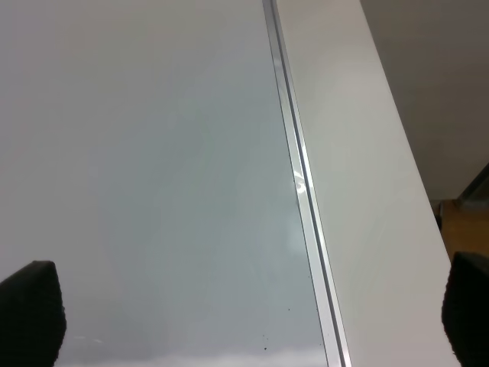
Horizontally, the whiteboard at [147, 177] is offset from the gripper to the left.
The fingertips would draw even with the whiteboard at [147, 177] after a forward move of 295 millimeters.
